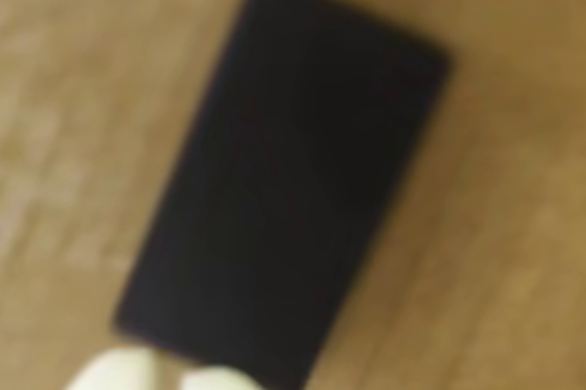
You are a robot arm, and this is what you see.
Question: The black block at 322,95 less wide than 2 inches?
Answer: Yes.

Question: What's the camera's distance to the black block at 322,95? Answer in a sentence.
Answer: Measured from the camera, the black block at 322,95 is 15.6 centimeters away.

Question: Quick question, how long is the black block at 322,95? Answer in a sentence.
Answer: In the real world, the longest dimension of the black block at 322,95 is about 3.9 centimeters.

